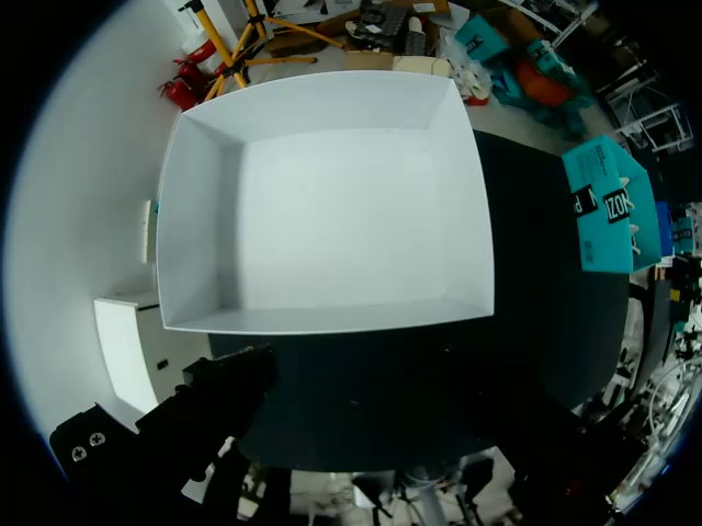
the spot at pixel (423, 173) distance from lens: 13.5 in
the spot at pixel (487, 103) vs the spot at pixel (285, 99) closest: the spot at pixel (285, 99)
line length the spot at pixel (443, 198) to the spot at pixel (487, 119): 54.0 in
